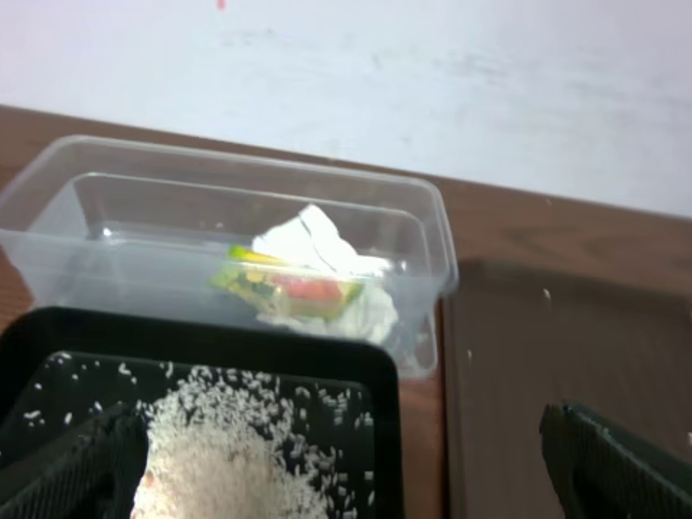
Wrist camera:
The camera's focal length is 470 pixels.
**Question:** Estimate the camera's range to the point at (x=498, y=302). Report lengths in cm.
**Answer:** That's 45.4cm.

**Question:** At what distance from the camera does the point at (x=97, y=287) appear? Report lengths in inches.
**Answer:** The depth is 12.9in.

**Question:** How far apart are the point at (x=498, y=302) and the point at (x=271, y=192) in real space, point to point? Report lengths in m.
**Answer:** Close to 0.239m.

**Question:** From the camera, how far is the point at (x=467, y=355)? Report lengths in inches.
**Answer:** Close to 15.8in.

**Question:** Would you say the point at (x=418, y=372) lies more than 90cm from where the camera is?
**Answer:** no

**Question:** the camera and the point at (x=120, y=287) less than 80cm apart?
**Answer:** yes

